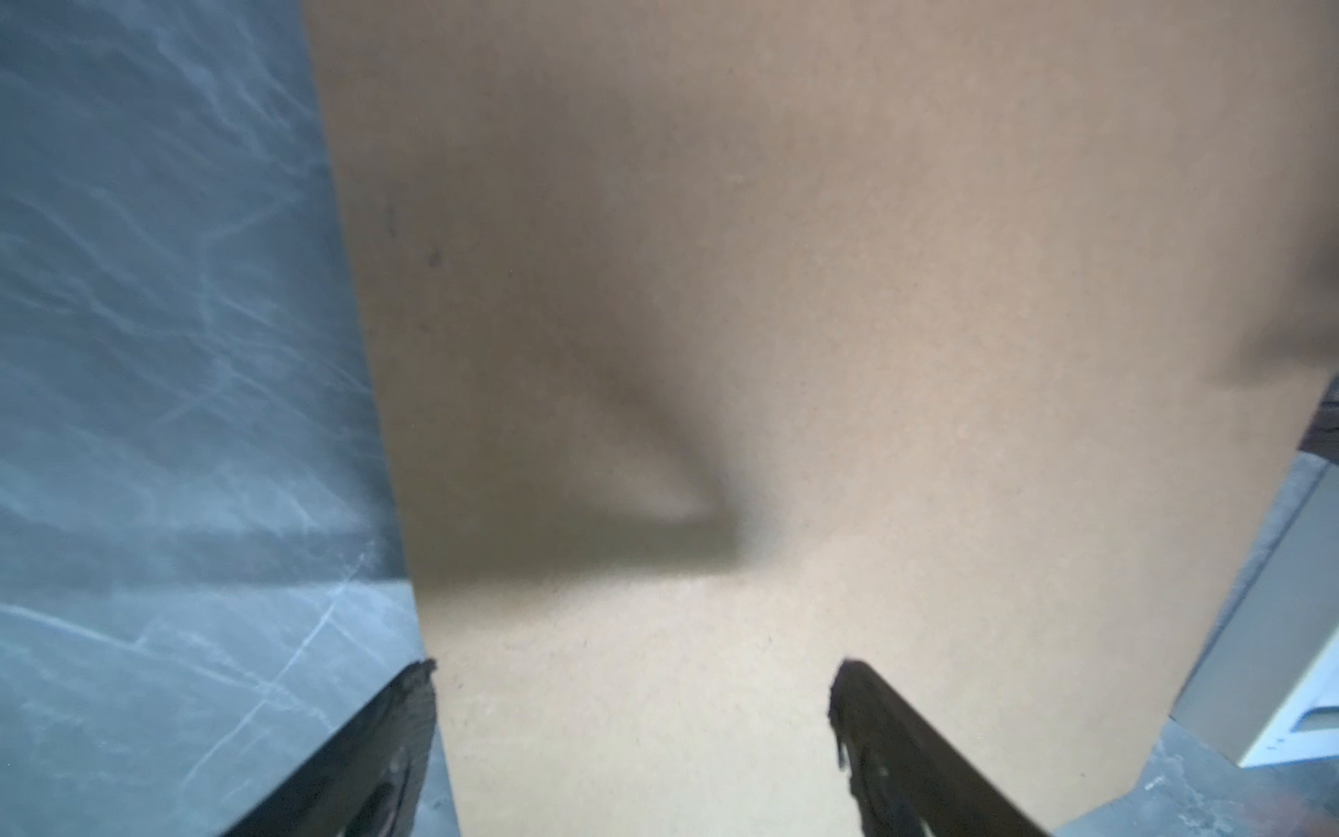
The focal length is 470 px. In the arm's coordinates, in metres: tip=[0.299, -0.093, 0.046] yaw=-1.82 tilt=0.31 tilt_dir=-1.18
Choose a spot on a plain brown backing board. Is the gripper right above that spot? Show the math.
Plain brown backing board: pixel (853, 318)
Spot straight below the gripper: (612, 598)
Error right in the image: about 0.054 m
Error up in the image: about 0.068 m
Image right, in the arm's axes = (cos(yaw), sin(yaw)) = (cos(-1.82), sin(-1.82)) = (-0.247, -0.969)
Image up, in the arm's axes = (-sin(yaw), cos(yaw)) = (0.969, -0.247)
Move = error right * image right + error up * image up = 0.054 * (-0.247, -0.969) + 0.068 * (0.969, -0.247) = (0.053, -0.069) m
New position = tip + move = (0.299, -0.093) + (0.053, -0.069) = (0.352, -0.162) m
Distance to move = sqrt(0.053^2 + (-0.069)^2) = 0.087 m
Lined up (within 0.02 m)? 0.087 >= 0.02, so no
